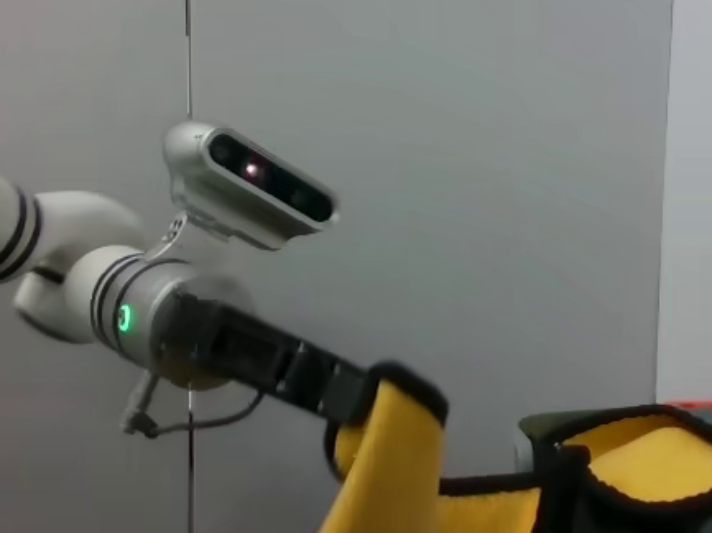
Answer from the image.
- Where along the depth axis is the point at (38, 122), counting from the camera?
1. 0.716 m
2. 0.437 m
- 1
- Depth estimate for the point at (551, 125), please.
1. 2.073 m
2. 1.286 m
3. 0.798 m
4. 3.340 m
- 3
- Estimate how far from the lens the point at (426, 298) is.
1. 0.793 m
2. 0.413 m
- 1
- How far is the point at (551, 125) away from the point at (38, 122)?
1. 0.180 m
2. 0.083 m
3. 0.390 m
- 3
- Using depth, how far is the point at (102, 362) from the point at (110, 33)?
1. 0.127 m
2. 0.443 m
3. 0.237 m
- 3
